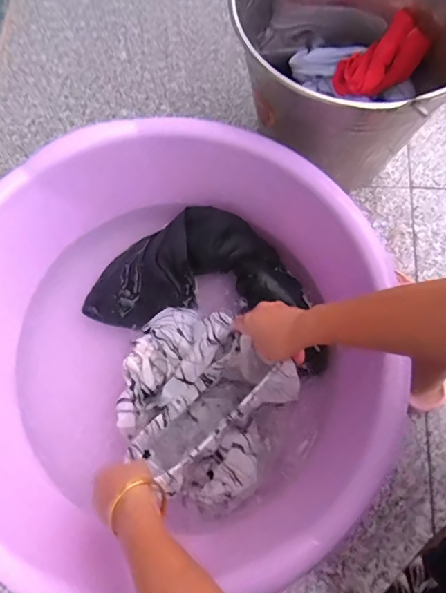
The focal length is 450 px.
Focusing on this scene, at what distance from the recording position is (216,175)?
62.5 centimetres

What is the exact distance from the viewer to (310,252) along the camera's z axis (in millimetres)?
648

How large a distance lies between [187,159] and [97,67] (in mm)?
410

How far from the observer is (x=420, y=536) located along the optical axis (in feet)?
2.10

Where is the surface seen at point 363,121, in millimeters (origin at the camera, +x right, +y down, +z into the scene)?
(166, -208, 537)

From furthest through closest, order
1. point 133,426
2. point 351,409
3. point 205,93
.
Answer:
1. point 205,93
2. point 133,426
3. point 351,409

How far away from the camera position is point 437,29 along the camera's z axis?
656 millimetres

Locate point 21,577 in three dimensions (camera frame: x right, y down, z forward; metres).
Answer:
(-0.202, 0.280, 0.456)

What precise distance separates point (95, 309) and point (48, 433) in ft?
0.60

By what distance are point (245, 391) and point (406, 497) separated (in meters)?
0.28

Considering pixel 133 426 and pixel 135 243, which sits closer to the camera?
pixel 133 426

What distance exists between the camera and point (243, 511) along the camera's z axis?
568mm

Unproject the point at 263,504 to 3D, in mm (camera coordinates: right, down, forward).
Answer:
(48, 249, 549)

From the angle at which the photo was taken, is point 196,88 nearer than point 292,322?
No

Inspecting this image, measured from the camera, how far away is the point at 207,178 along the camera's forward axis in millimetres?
632

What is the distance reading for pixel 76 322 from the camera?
2.314ft

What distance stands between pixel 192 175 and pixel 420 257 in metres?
0.40

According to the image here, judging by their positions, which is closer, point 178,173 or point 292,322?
point 292,322

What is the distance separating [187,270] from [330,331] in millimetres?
285

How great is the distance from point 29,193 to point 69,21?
51.8cm

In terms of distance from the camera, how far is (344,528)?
448 millimetres

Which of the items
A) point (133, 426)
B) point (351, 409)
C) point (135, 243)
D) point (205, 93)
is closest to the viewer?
point (351, 409)

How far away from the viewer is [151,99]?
85.3 cm
